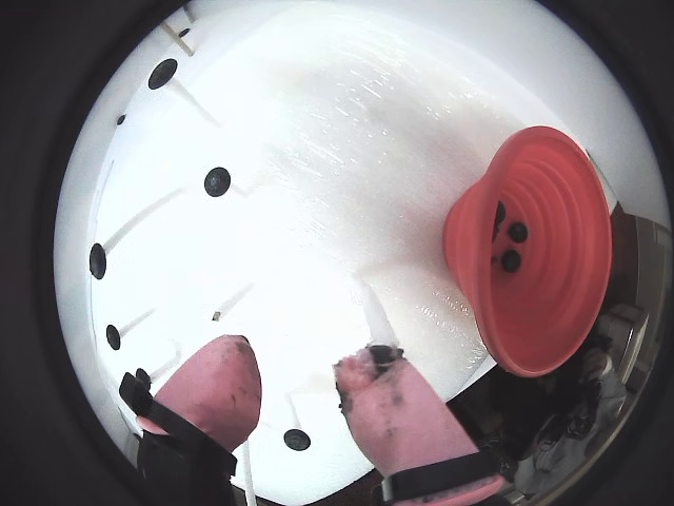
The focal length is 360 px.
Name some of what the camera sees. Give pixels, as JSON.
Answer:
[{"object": "red cup", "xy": [557, 191]}]

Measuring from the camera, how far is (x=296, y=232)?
16.0cm

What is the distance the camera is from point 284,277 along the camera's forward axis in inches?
6.26

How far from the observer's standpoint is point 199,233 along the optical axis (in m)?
0.158

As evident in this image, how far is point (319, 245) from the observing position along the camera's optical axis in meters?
0.161

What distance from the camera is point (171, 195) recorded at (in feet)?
0.517

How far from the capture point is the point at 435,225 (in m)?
0.163

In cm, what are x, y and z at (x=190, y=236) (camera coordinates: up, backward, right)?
(1.7, -15.8, -5.1)

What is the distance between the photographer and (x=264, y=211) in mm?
159

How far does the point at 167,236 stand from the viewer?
0.157 meters
